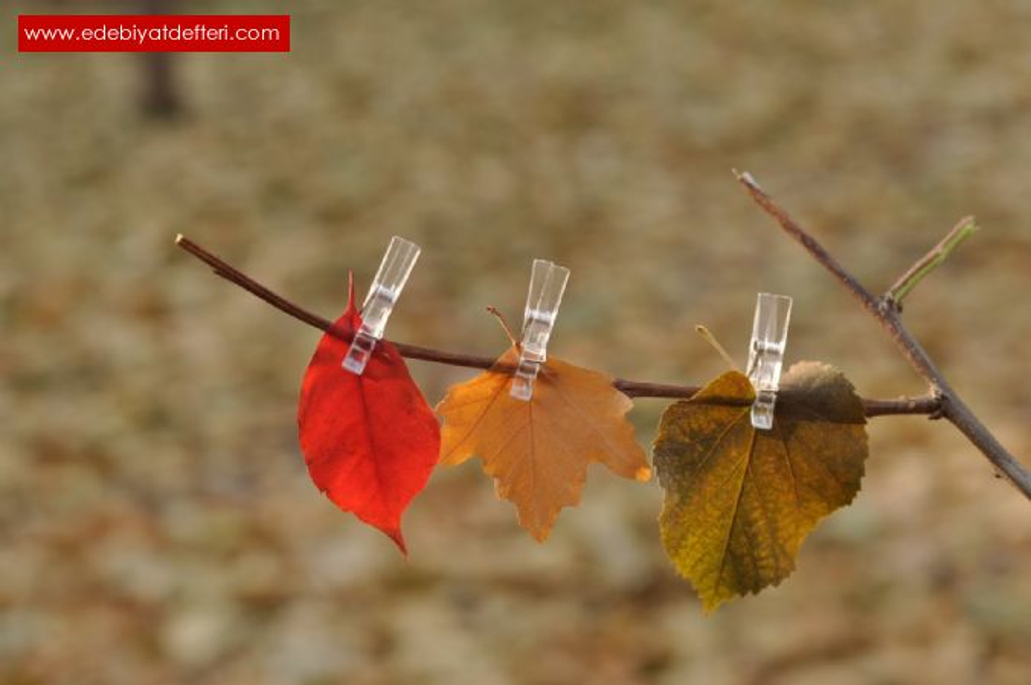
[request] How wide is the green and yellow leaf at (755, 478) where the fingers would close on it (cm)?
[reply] Around 4.5 cm
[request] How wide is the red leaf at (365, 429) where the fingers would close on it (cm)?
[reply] Around 3.4 cm
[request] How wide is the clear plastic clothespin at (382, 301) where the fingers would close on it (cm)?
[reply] Around 0.7 cm
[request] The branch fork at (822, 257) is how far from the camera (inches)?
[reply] Around 16.4 in
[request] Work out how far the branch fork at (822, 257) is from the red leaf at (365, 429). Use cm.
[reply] Around 12.2 cm
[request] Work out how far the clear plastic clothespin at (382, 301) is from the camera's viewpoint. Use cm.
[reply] Around 39.0 cm
